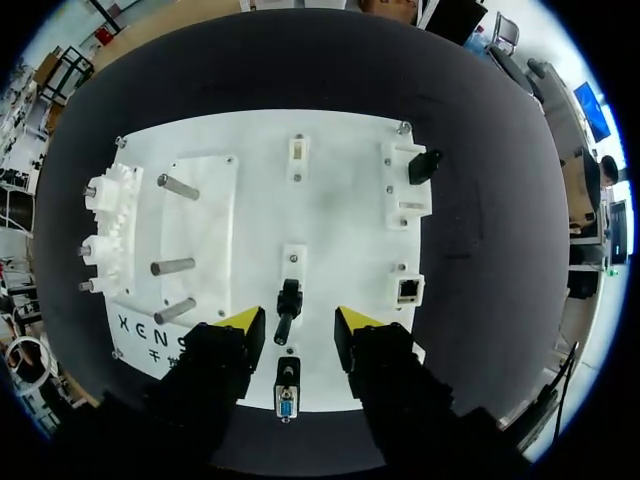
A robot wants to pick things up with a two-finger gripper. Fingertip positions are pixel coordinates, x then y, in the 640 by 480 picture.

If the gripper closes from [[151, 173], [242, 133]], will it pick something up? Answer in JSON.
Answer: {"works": false, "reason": "slips"}

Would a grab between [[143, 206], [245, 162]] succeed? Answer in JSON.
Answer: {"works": true}

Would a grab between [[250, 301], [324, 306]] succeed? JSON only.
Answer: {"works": true}

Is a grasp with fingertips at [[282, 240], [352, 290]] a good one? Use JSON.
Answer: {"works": false, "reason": "misses"}

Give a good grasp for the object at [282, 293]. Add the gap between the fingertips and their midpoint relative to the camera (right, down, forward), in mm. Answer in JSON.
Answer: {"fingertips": [[256, 300], [318, 303]], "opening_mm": 32, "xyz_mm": [-11, 35, 104]}

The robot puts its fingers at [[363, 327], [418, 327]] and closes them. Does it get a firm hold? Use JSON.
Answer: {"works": false, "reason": "misses"}

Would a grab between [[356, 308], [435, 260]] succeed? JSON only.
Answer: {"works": true}

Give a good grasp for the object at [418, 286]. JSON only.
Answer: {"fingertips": [[372, 286], [425, 282]]}

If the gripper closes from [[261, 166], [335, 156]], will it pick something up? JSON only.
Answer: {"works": true}

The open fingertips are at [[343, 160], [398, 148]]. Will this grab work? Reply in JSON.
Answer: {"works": false, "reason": "misses"}

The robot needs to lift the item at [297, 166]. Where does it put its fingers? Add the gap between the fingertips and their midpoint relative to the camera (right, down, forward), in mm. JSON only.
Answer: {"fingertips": [[275, 155], [323, 161]], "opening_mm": 34, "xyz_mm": [-7, -53, 143]}

